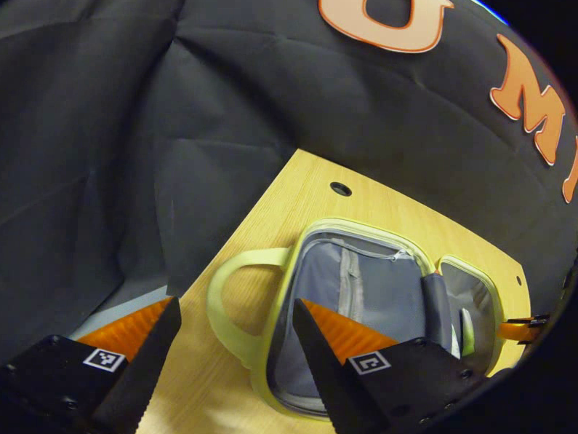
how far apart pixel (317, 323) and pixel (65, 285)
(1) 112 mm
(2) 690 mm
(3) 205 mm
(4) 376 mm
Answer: (2)
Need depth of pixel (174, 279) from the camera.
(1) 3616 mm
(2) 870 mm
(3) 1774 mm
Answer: (2)
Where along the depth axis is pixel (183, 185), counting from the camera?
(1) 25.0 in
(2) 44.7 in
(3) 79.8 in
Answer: (1)
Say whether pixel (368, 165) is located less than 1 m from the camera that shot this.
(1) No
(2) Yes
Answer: (2)
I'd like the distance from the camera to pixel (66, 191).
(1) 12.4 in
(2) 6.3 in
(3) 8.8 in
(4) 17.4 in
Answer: (1)
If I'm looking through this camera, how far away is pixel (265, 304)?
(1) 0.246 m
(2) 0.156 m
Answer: (1)
